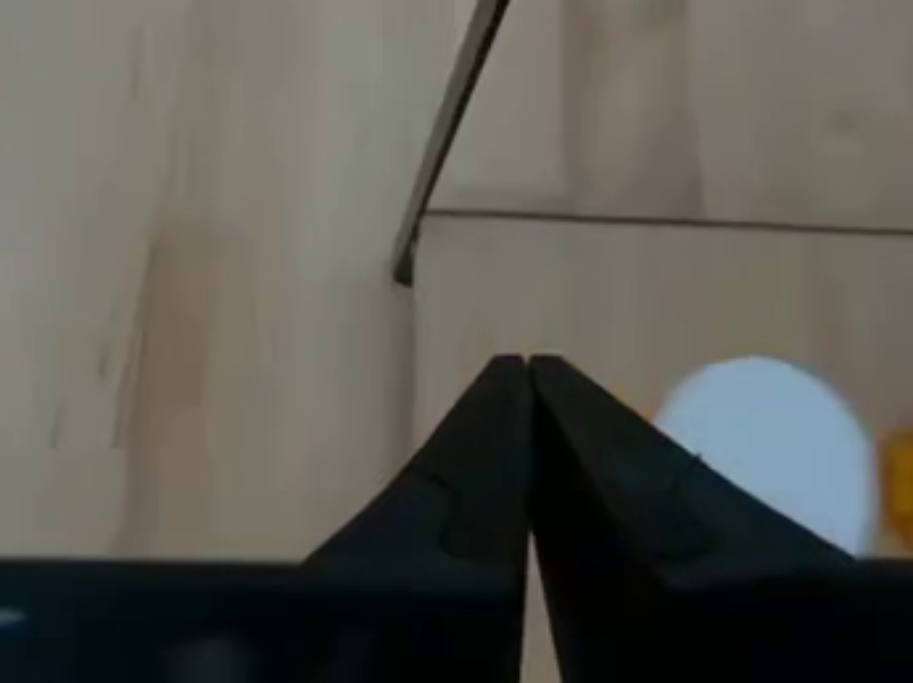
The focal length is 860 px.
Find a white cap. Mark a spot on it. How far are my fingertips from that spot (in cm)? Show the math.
Where the fingertips would meet: pixel (538, 405), depth ≈ 11.0 cm
White cap: pixel (750, 415), depth ≈ 16.5 cm
Forward = object depth − fingertip depth = 16.5 − 11.0 = 5.5 cm
Right of the fingertips ≈ 4.6 cm
Down from the fingertips ≈ 1.2 cm
Total distance = √(forward² + right² + down²) = √(5.5² + 4.6² + 1.2²) = 7.3 cm
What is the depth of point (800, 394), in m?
0.17
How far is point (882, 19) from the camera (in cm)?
34.8
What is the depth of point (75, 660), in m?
0.03
